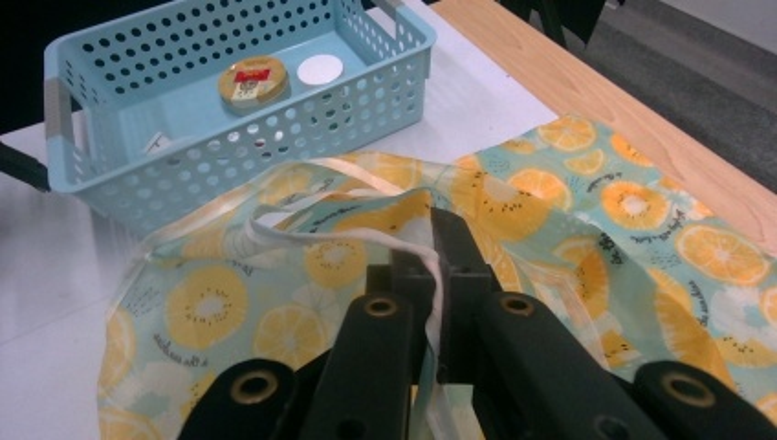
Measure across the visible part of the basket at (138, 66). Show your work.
Actual span ≈ 29.4 cm
Edge pixels: (48, 152), (433, 32)
Apparent span = sqrt((433 - 48)^2 + (152 - 32)^2) = 403 px
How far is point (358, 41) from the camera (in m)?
0.439
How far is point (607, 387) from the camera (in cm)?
5.3
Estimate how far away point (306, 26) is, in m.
0.456
